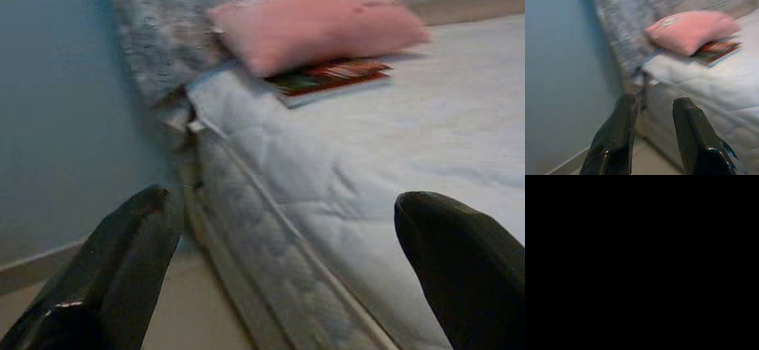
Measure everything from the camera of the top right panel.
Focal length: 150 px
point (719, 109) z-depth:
0.449 metres
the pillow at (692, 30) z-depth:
0.555 metres
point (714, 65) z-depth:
0.507 metres
